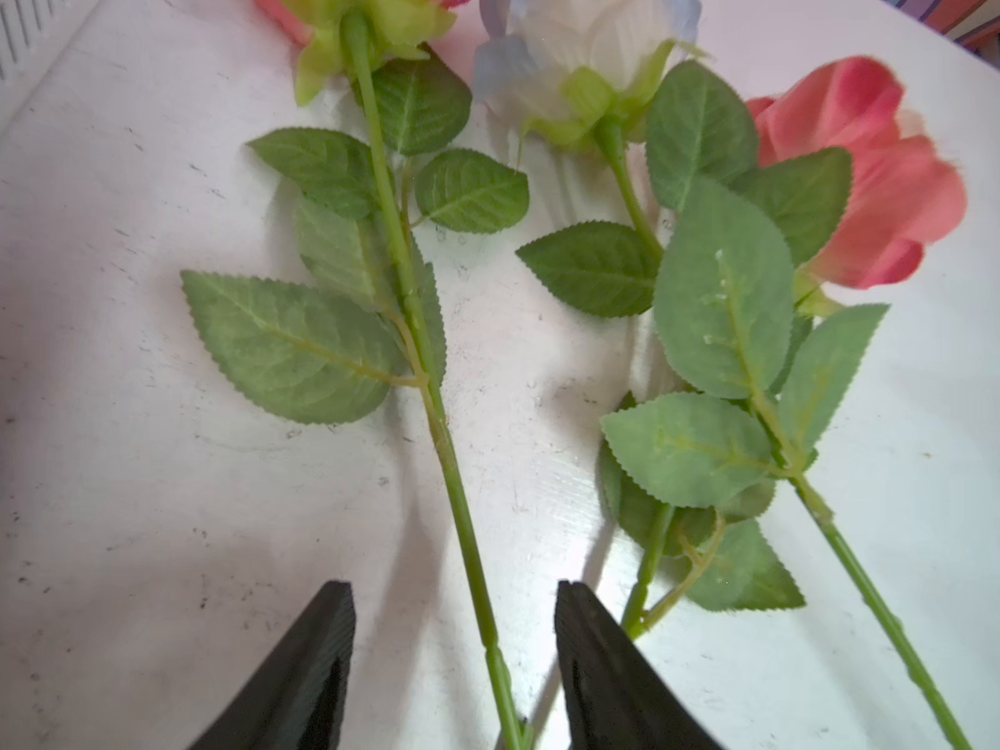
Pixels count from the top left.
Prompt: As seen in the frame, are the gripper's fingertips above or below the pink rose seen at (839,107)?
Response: Below

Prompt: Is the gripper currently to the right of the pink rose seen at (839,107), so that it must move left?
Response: No

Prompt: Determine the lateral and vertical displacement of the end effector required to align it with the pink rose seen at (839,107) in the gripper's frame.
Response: 12.9 cm right, 9.8 cm up

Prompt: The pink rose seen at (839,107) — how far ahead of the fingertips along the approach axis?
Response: Around 9.8 cm

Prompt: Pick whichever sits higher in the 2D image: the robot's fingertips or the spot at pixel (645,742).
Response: The robot's fingertips

